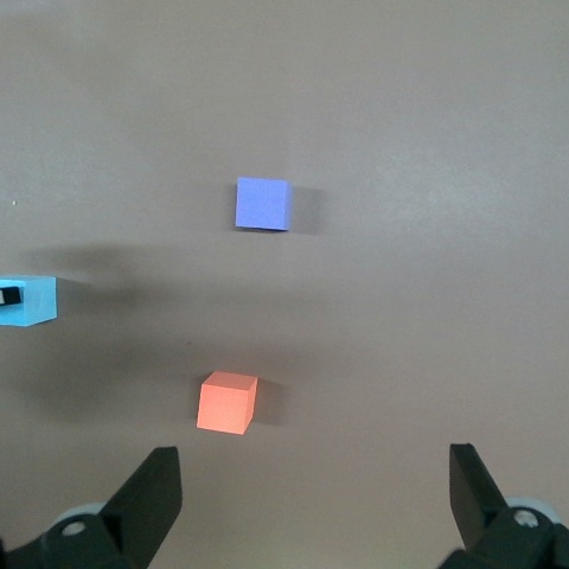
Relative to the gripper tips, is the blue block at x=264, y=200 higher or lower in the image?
Higher
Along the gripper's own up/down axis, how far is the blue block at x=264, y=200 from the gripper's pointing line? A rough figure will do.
Up 117 mm
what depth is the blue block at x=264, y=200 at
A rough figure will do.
561 mm
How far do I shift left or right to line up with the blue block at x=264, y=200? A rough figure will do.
Left 84 mm
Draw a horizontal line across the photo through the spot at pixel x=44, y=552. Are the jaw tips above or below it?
Above
